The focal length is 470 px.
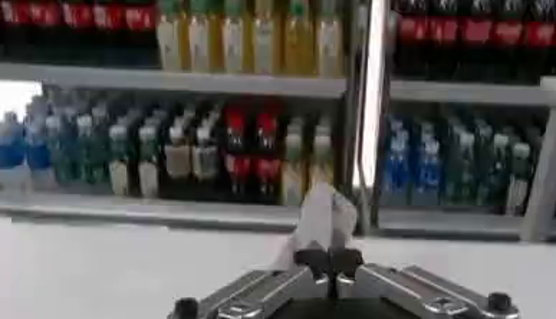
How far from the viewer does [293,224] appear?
112.8 centimetres

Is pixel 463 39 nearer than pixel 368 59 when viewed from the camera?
No

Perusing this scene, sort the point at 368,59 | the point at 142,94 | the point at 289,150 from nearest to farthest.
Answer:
the point at 368,59, the point at 289,150, the point at 142,94

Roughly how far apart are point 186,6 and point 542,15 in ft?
2.58

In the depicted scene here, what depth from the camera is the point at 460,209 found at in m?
1.15

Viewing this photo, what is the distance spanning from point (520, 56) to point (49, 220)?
1.18 m

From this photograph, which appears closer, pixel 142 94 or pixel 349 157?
pixel 349 157

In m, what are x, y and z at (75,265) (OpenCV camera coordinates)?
(-0.139, 0.073, 0.334)

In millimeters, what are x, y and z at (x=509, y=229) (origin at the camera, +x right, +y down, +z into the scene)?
(562, 169, 1099)

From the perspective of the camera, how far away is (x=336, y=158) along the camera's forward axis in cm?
115.1

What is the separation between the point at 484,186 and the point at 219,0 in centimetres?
76.9

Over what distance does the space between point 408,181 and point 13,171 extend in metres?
0.98

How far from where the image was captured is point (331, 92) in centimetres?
104.9

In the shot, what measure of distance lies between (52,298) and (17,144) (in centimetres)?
102.7

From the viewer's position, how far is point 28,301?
0.30 meters

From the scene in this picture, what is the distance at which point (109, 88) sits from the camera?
1.34 meters

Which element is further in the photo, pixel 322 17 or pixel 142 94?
pixel 142 94

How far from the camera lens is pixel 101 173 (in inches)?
47.35

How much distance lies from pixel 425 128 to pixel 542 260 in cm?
87.7

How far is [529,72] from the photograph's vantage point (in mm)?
1019

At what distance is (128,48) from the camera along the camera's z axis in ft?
3.61

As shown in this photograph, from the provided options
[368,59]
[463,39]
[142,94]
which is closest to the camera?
[368,59]

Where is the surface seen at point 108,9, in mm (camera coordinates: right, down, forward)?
(-369, -328, 1050)
